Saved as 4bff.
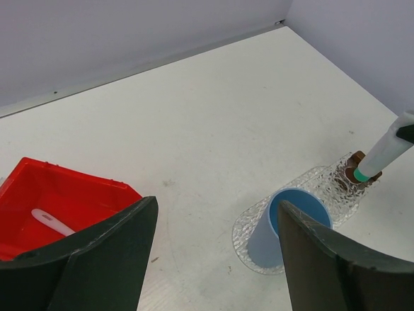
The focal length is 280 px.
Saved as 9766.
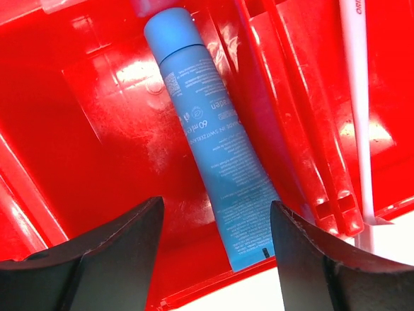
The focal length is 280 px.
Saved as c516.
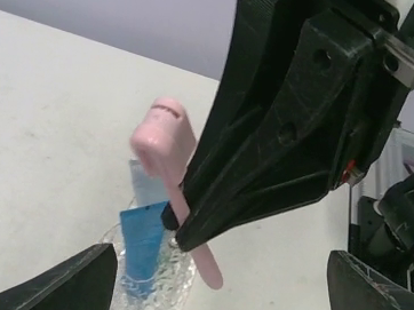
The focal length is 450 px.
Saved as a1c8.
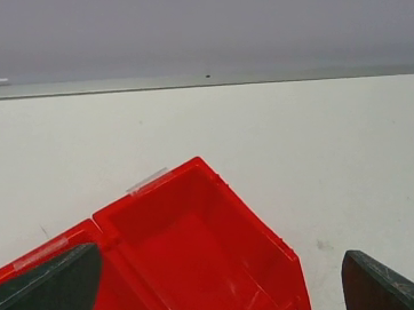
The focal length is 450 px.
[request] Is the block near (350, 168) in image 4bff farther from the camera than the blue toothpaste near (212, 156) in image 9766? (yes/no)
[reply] Yes.
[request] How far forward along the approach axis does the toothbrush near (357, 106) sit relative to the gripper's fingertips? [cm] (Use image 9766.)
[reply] 5.2
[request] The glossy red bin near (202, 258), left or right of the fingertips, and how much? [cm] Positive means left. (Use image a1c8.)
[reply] +3.0
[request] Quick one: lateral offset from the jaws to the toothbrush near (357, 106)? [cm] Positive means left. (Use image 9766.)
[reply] -8.1
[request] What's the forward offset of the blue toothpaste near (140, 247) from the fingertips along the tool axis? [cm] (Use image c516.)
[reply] 14.3
